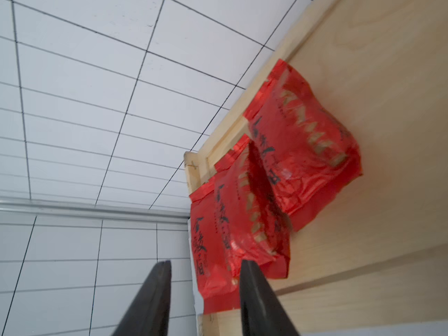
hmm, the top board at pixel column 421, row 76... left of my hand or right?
Right
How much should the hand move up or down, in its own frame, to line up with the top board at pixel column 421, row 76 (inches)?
Up: 2.5 in
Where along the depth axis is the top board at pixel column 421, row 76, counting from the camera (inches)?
4.4 in
